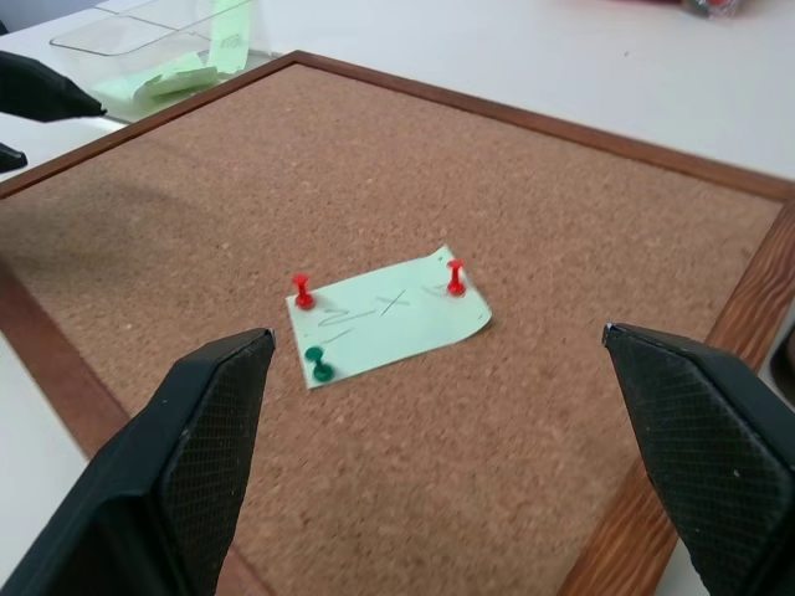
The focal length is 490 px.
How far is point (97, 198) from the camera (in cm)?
28.8
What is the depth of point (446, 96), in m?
0.338
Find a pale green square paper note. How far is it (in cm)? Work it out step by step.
Position in the image: (388, 313)
Edges: (297, 343), (474, 286)
Apparent size = sqrt((474 - 297)**2 + (343 - 286)**2) = 186 px
Actual size ~ 7.7 cm
Depth = focal length * actual size / apparent size = 490 * 7.7 / 186 = 20.3 cm
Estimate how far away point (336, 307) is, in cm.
20.8
